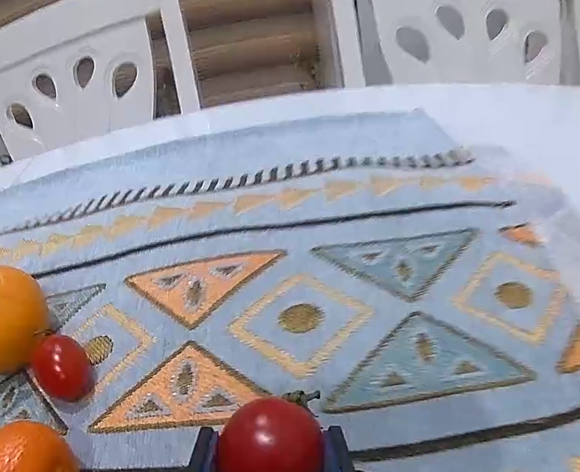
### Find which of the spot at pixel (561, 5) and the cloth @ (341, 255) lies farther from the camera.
The spot at pixel (561, 5).

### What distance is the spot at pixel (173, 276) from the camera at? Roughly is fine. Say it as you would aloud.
Twenty-three centimetres.

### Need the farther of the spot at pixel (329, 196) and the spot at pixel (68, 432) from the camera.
The spot at pixel (329, 196).

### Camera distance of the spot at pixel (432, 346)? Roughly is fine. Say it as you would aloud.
Eighteen centimetres.

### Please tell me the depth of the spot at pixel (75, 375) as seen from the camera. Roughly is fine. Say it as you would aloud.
Eighteen centimetres.

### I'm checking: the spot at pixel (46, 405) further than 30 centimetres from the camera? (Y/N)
N.

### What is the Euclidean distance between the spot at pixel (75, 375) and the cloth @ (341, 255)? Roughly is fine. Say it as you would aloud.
Fourteen centimetres.

